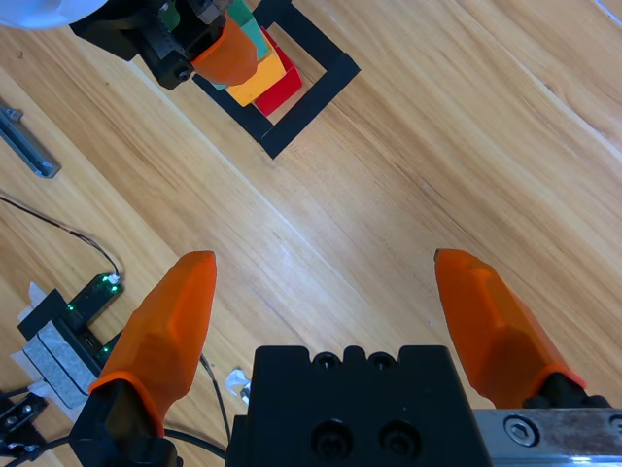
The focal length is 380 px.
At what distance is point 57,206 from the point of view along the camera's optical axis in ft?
1.145

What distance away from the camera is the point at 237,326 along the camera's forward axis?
0.331m

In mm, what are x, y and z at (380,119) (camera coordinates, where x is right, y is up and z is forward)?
(57, 99, 309)

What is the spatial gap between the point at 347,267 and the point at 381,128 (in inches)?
4.57

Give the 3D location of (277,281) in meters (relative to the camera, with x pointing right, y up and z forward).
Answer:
(-0.028, -0.034, 0.325)

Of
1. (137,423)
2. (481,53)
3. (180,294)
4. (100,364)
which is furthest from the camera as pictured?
(100,364)

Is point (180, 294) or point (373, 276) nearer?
point (180, 294)

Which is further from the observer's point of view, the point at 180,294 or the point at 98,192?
the point at 98,192

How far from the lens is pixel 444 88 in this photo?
302 mm

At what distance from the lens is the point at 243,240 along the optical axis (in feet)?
1.076

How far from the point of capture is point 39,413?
35.7 centimetres

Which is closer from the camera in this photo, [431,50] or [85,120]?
[431,50]

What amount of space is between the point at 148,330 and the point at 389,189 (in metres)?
0.247

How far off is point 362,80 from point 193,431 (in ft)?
1.107

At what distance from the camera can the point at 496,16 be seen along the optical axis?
0.965 feet

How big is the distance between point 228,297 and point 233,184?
0.320 ft

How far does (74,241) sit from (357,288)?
0.261 metres

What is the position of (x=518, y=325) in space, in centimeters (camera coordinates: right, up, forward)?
(5.4, -2.2, 9.8)

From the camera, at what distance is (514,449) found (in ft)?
0.227

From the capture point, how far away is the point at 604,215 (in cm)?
28.9

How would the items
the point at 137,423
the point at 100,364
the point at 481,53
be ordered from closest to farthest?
the point at 137,423
the point at 481,53
the point at 100,364

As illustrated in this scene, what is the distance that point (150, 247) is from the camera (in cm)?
33.9

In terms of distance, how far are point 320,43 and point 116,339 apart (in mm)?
312
